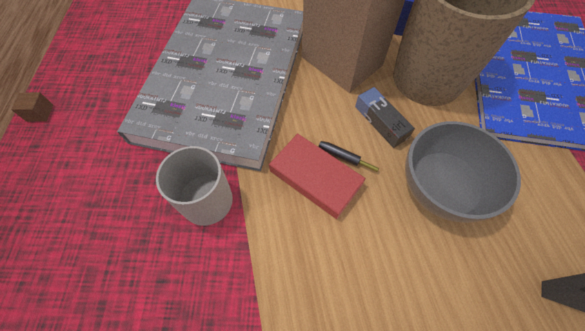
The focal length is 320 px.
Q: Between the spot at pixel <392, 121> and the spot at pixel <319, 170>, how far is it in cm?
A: 8.1cm
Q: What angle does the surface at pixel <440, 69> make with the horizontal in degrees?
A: 88°
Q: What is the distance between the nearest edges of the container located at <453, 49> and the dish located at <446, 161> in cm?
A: 3.8cm
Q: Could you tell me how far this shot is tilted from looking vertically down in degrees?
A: 27°
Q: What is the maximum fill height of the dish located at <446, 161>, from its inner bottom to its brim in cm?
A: 3.1cm
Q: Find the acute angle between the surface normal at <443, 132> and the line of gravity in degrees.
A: 80°
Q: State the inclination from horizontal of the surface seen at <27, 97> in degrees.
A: 0°
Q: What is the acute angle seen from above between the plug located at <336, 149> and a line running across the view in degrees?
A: 28°
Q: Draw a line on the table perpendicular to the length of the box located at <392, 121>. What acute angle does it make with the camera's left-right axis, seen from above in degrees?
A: 33°
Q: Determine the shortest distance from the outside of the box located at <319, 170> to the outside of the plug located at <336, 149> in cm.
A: 0.5cm
